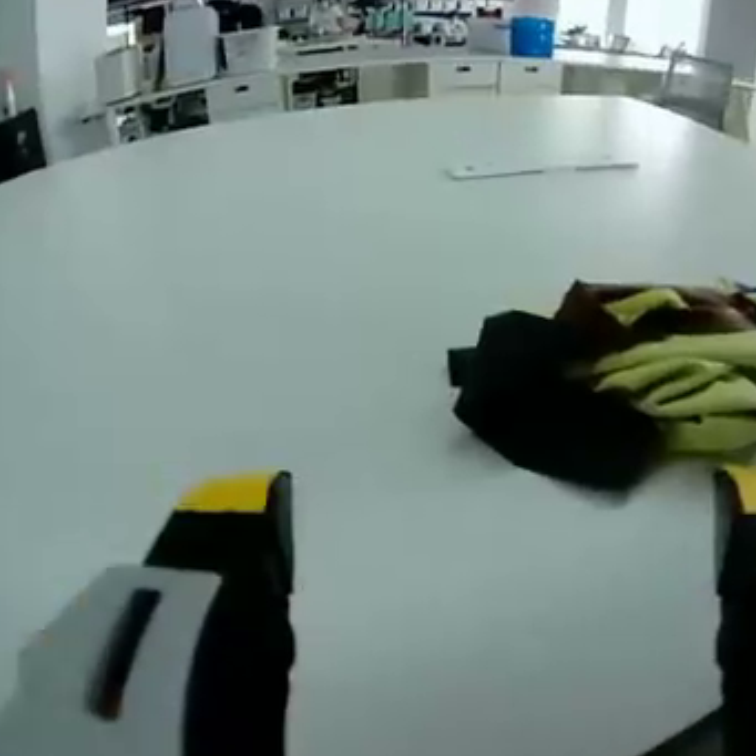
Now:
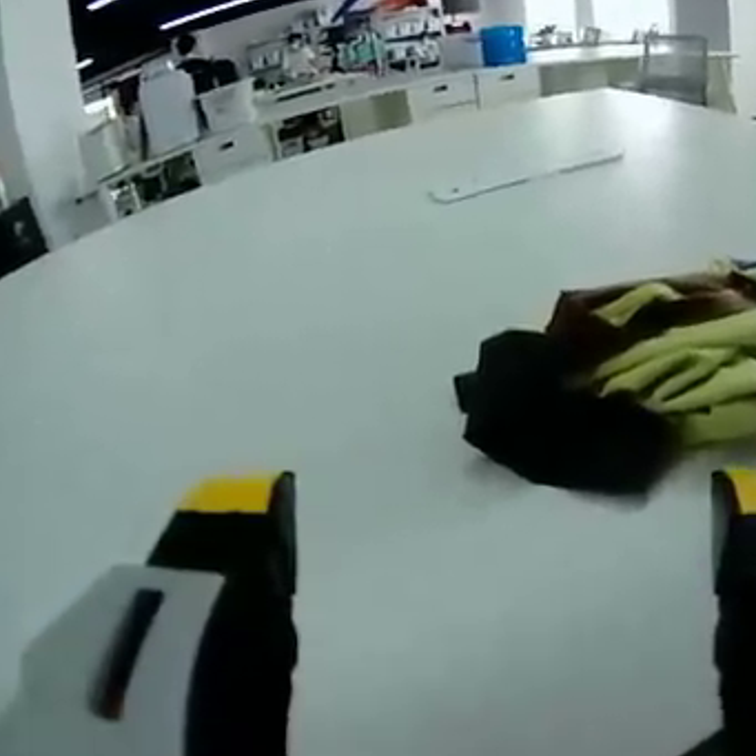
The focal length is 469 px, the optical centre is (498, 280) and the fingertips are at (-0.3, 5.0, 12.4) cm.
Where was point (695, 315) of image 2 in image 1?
[697, 327]
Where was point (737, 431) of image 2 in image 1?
[721, 445]
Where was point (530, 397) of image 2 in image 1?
[528, 380]
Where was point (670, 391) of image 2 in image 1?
[665, 396]
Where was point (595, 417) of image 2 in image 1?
[587, 411]
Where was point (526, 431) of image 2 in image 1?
[519, 414]
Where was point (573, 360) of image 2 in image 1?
[576, 350]
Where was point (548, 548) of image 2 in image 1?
[526, 534]
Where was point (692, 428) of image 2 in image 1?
[679, 436]
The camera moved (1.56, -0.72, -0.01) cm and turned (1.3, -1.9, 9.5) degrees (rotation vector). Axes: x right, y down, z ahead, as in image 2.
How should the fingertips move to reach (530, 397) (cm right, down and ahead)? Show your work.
Same point in image 1: (528, 380)
Lens distortion: small
With the camera's turn undone = (528, 380) rotated by (-1.3, 1.9, -9.5) degrees = (561, 384)
Shift in x = 561 - 530 = 31 px
Pixels from centre = 561 - 498 = 63 px
Depth = (focal length * move right - pixels from centre * move ahead) / shift = (469 * 1.56 - 63 * (-0.01)) / 31 = (731.64 - (-0.63)) / 31 = 732.27 / 31 = 23.6 cm
Right of the camera = (x - centre x) * depth / focal length = (530 - 498) * 23.6 / 469 = 1.6 cm
Down from the camera = (y - centre y) * depth / focal length = (397 - 280) * 23.6 / 469 = 5.9 cm
Offset = (right, down, depth) - fingertips = (1.6, 5.9, 23.6) - (-0.3, 5.0, 12.4) = (1.9, 0.9, 11.2) cm
Would closing now pinch that exact spot? no
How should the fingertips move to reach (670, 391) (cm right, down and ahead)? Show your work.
Same point in image 1: (665, 396)
Lens distortion: small
With the camera's turn undone = (665, 396) rotated by (-1.3, 1.9, -9.5) degrees = (702, 378)
Shift in x = 702 - 670 = 32 px
Pixels from centre = 702 - 498 = 204 px
Depth = (focal length * move right - pixels from centre * move ahead) / shift = (469 * 1.56 - 204 * (-0.01)) / 32 = (731.64 - (-2.04)) / 32 = 733.68 / 32 = 22.9 cm
Right of the camera: about 9.0 cm
Down from the camera: about 5.8 cm
Offset = (right, down, depth) - fingertips = (9.0, 5.8, 22.9) - (-0.3, 5.0, 12.4) = (9.3, 0.8, 10.5) cm
Would closing now pinch that exact spot? no
